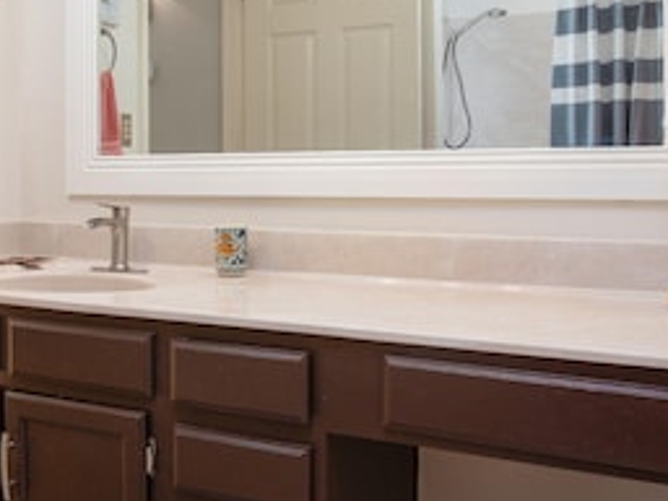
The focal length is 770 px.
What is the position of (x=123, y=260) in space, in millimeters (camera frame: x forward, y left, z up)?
(1983, 556, -24)

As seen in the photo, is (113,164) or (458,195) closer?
(458,195)

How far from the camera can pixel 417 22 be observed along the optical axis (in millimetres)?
1791

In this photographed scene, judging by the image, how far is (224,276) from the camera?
187 cm

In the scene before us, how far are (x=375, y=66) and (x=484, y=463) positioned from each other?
3.04 feet

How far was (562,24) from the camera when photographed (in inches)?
65.9

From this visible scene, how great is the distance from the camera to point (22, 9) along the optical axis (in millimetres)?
2161

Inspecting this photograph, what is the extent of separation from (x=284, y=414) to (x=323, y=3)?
104cm

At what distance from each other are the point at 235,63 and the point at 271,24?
0.47 feet

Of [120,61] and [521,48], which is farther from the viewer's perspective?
[120,61]

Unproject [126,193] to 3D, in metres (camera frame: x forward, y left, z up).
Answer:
(2.08, 0.58, 0.16)

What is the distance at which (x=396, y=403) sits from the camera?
128 centimetres

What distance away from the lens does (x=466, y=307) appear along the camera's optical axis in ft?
4.89

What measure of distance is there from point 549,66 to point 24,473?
4.58ft

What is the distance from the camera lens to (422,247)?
1785 mm

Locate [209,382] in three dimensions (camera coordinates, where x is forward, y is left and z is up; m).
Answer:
(1.40, 0.23, -0.23)

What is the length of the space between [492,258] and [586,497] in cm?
52

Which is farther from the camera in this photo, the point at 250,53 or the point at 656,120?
the point at 250,53

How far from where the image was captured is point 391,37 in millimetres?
1824

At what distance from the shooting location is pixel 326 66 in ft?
6.18

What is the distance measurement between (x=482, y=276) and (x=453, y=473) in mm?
445
